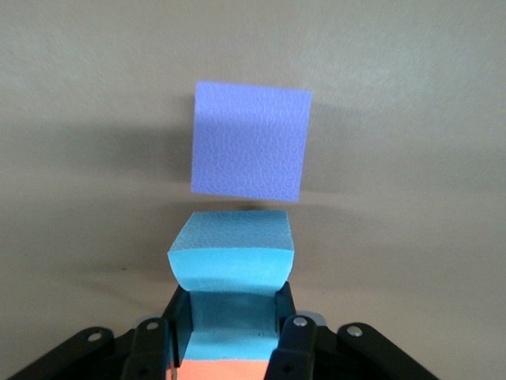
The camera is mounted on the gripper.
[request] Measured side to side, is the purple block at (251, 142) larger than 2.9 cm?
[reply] Yep.
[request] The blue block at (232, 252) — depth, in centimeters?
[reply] ~14.7 cm.
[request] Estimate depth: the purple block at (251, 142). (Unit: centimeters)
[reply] ~15.8 cm.
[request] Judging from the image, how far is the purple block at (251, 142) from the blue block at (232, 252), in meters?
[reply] ~0.056 m.
